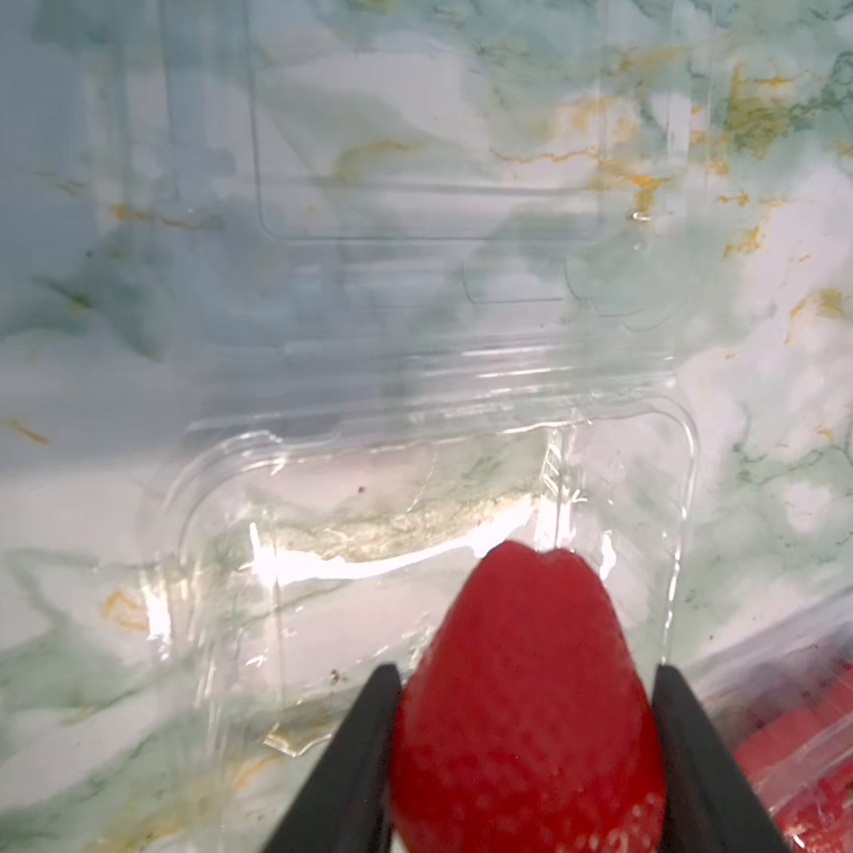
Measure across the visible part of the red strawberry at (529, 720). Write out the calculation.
Physical span ≈ 3.5 cm
Edge pixels: (398, 715), (654, 726)
Apparent span = √((654 - 398)² + (726 - 715)²) = 256 px
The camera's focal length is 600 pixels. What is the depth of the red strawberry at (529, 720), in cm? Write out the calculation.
Depth = focal length × physical span / apparent span = 600 × 3.5 / 256 = 8.2 cm
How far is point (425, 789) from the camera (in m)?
0.075
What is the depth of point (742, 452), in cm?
18.2
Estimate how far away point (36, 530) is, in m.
0.113
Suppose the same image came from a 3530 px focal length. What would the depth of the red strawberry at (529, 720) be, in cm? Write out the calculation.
Depth = focal length × physical span / apparent span = 3530 × 3.5 / 256 = 48.3 cm
